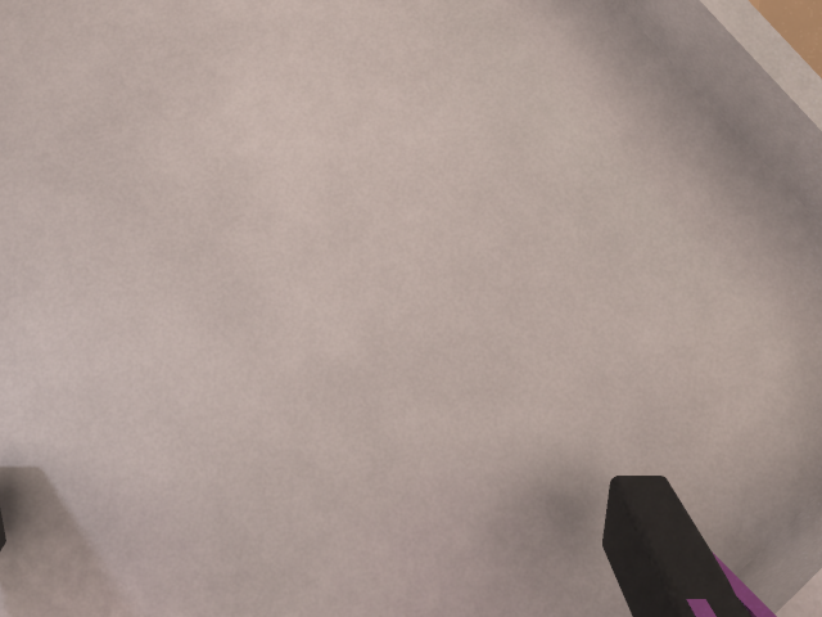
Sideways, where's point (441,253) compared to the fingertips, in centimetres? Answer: Right by 2.6 cm
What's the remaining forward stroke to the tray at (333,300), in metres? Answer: 0.029 m
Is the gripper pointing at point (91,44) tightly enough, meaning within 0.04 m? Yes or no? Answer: No
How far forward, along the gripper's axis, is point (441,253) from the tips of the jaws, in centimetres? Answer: 3.5 cm
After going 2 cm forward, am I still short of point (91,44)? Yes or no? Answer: Yes
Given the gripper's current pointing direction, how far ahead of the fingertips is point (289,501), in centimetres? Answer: 1.0 cm
